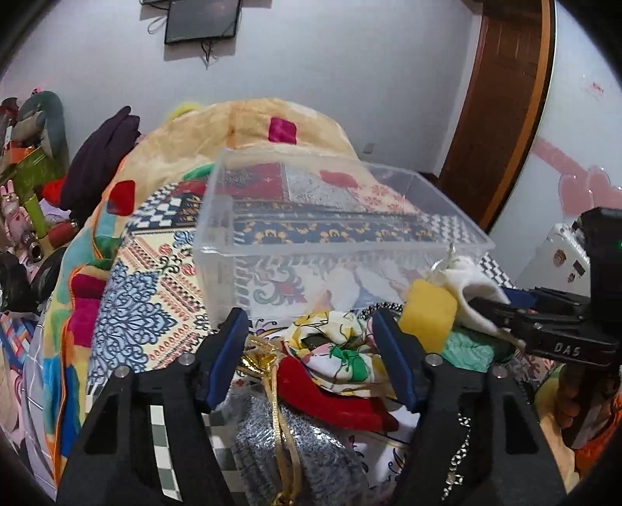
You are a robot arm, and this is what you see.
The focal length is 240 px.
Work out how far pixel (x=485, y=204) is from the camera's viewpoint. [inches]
I'd say 61 inches.
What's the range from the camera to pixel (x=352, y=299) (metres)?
0.18 metres or so.
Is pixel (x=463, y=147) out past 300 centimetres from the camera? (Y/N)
N.
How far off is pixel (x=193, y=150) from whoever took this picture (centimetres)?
It's 53 centimetres away.
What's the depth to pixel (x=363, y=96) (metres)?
Close to 1.38 metres.
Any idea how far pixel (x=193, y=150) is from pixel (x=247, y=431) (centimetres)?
About 63 centimetres apart.
